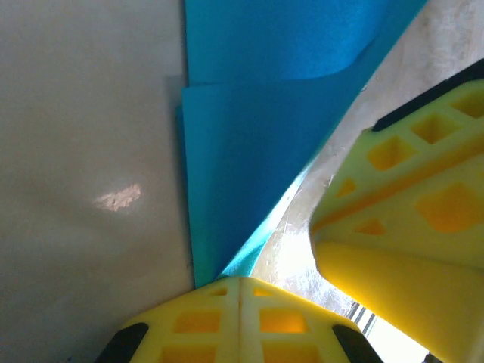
the sheet at (249, 151) offset from fingertips ... right by 0 cm; up by 4 cm; forward by 1 cm
